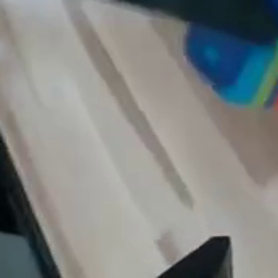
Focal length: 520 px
- which is nearer, the point at (78, 78) or the point at (132, 203)
A: the point at (78, 78)
B: the point at (132, 203)
- B
- which is nearer, the point at (146, 137) or the point at (45, 47)
A: the point at (45, 47)
B: the point at (146, 137)
- B
- Find the depth of the point at (102, 23).
A: 17 inches
B: 9 inches
C: 33 inches
- A
- Where along the depth axis is the point at (60, 84), counting from the camera?
A: 8 inches
B: 18 inches
C: 5 inches
D: 12 inches
- B
